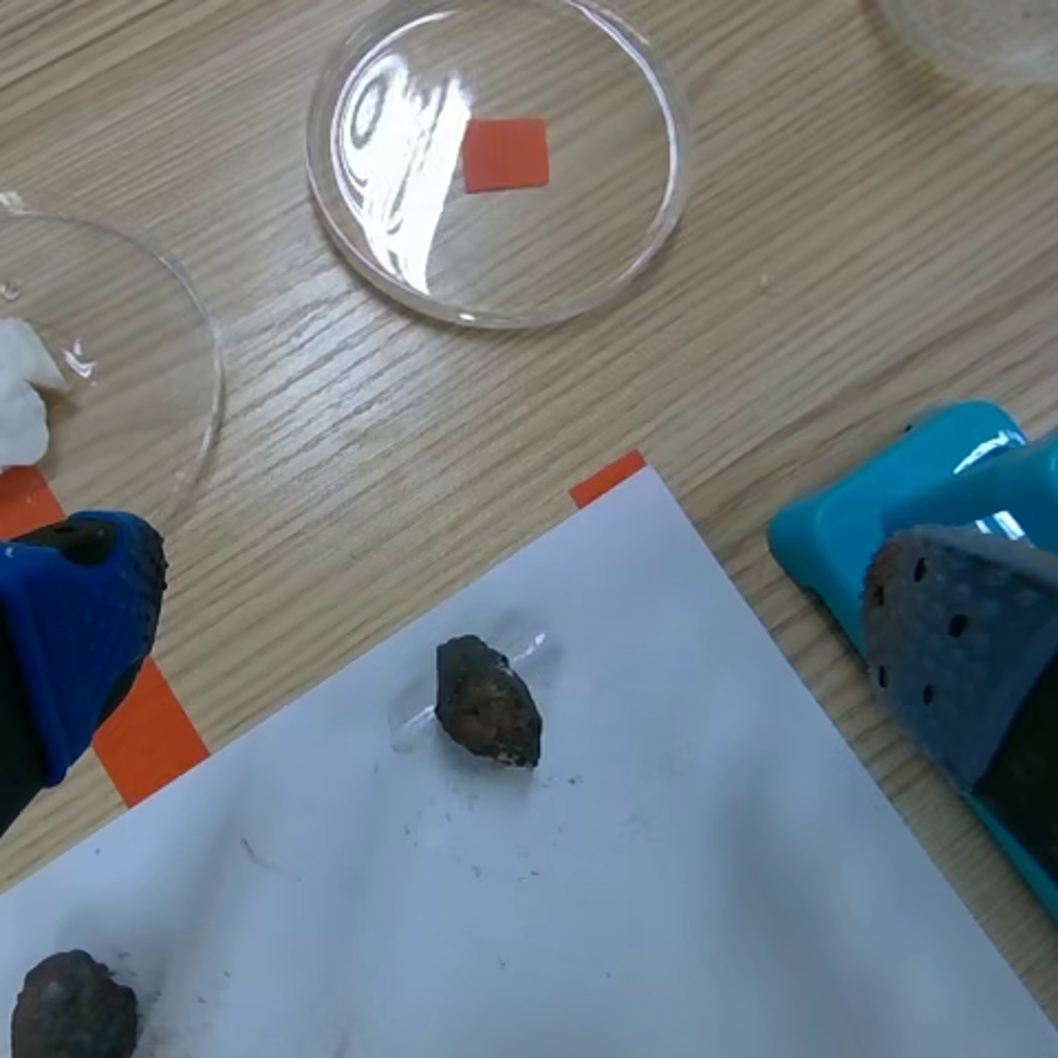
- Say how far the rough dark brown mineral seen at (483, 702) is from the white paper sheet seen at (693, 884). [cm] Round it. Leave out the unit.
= 6
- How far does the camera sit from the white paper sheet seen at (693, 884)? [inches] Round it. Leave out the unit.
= 7
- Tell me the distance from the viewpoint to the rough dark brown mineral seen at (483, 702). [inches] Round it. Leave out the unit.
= 7
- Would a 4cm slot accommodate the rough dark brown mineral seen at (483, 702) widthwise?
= Yep.
